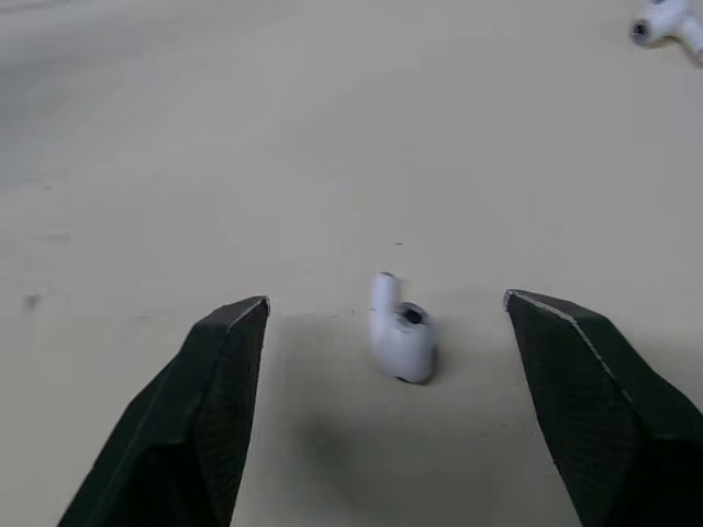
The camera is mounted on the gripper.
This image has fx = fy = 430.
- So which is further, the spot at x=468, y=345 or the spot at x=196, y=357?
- the spot at x=468, y=345
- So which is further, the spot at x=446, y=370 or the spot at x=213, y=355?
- the spot at x=446, y=370
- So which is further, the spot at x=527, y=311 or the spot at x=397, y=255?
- the spot at x=397, y=255
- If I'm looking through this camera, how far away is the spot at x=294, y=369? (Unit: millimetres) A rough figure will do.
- about 103 mm
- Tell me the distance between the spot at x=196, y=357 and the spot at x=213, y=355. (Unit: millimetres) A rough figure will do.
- about 3 mm
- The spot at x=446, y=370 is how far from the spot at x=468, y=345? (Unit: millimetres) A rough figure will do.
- about 8 mm
